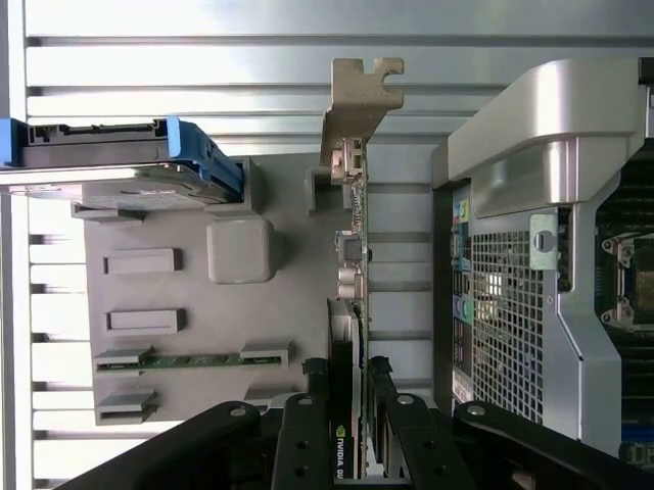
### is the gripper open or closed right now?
closed

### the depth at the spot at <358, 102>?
4.8 in.

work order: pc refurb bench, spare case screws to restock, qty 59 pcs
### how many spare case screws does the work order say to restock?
the work order says to restock 59 pcs.

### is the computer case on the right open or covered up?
it's open, with some of the parts inside showing.

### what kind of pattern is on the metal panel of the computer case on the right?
a mesh of small holes

